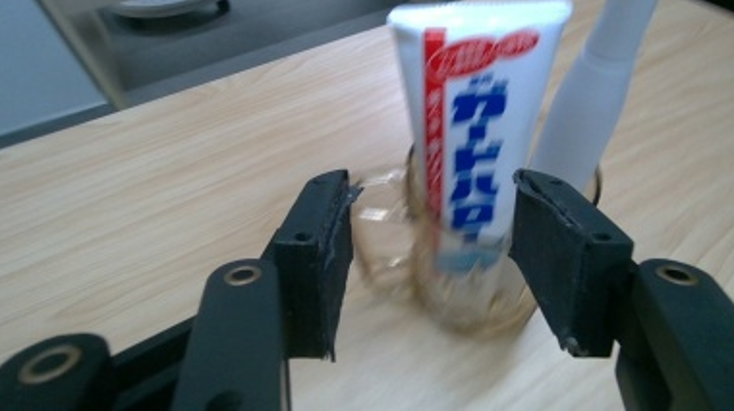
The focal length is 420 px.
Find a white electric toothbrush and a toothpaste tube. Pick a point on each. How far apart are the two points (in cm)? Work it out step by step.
White electric toothbrush: at (588, 105), depth ≈ 14.4 cm
Toothpaste tube: at (476, 49), depth ≈ 12.3 cm
Offset across the image ≈ 4.5 cm
Depth offset = 14.4 - 12.3 = 2.1 cm
Total distance = sqrt(offset across the image^2 + depth offset^2) = sqrt(4.5^2 + 2.1^2) = 5.0 cm
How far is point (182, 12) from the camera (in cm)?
154.0
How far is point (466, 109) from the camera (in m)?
0.136
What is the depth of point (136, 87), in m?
1.327
